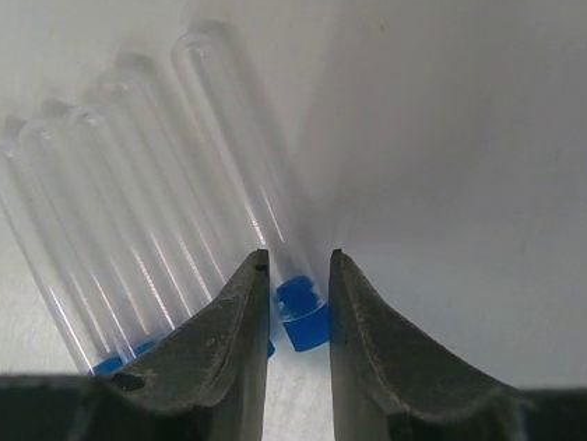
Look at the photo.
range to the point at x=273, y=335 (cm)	16
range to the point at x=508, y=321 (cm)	16
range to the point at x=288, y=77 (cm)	15
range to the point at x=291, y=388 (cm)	17
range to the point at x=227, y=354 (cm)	9
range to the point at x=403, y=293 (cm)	16
